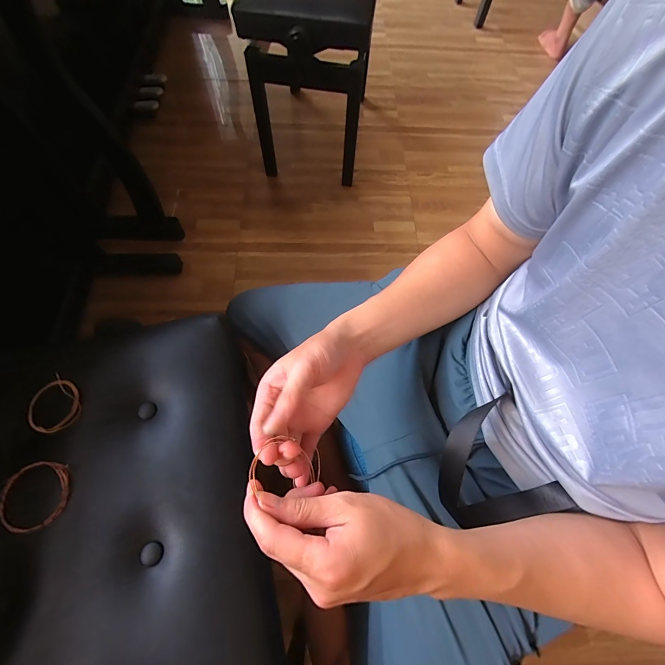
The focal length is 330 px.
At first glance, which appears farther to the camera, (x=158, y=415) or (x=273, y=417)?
(x=158, y=415)

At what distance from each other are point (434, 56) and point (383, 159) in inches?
43.23

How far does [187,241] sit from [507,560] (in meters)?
1.239

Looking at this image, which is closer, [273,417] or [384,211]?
[273,417]

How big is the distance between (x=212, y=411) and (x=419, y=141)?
5.176ft

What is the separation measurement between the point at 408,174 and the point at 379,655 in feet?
4.791

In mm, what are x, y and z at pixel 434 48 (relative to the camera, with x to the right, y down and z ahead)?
(614, -1707, 2006)

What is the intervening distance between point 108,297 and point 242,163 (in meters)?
0.745

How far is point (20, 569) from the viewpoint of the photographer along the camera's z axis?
0.318 meters

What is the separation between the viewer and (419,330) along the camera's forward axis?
0.377m

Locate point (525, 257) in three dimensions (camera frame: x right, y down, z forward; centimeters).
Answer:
(22.0, -8.6, 37.4)

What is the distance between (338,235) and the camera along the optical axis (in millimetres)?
1204

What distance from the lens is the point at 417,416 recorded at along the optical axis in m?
0.403

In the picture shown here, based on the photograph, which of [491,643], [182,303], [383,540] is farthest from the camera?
[182,303]

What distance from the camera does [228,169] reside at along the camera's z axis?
53.55 inches

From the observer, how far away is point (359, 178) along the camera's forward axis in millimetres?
1355

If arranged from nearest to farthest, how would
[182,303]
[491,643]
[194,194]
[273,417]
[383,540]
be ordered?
[383,540], [273,417], [491,643], [182,303], [194,194]

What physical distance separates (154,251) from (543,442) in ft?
4.038

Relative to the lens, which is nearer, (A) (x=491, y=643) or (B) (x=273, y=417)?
(B) (x=273, y=417)

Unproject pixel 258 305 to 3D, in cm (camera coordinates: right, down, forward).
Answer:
(-12.2, -4.5, 54.8)

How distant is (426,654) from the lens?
1.111ft

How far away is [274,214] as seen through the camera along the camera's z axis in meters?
1.243

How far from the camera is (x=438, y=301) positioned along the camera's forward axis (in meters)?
0.376
